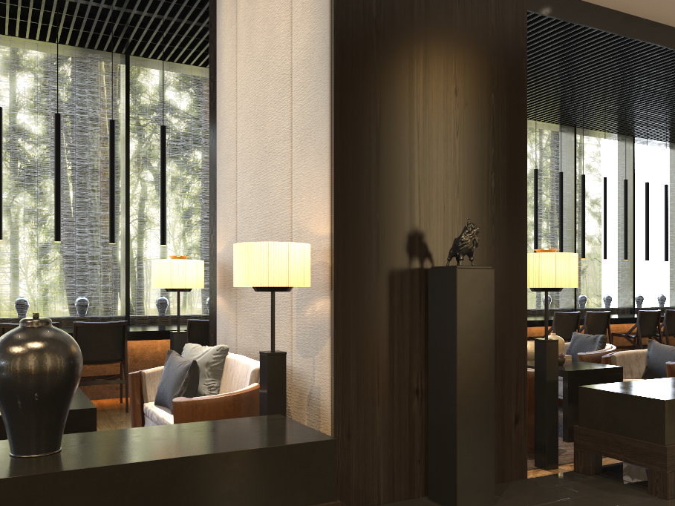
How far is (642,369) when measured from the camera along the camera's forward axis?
554cm

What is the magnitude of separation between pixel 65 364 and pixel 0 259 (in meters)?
5.84

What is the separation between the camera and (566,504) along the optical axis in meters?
3.27

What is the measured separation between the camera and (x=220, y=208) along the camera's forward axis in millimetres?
4959

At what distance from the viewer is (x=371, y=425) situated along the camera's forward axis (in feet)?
10.7

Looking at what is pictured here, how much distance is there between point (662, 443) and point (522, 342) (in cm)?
88

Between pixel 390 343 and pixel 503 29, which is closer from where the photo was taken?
pixel 390 343

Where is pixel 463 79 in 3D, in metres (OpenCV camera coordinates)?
(0.69, -0.95, 3.65)

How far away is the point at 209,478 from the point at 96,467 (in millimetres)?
385

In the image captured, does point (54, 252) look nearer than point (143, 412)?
No

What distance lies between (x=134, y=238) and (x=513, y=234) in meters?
5.50

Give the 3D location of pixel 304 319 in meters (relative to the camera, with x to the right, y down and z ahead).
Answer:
(-0.18, 0.36, 3.58)

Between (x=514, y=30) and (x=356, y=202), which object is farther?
(x=514, y=30)

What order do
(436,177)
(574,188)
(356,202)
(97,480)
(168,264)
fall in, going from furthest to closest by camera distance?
1. (574,188)
2. (168,264)
3. (436,177)
4. (356,202)
5. (97,480)

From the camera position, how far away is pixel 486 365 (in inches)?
129

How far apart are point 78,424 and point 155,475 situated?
1.16 m

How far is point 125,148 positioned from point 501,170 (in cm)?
553

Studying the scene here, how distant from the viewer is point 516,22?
3.85 metres

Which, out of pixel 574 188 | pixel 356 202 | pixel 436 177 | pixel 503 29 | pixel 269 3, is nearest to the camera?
pixel 356 202

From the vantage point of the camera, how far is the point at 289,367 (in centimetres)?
374

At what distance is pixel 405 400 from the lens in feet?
11.1

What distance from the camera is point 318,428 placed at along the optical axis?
338 cm

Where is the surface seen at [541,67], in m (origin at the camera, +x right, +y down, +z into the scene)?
(2.61, -2.37, 8.54)
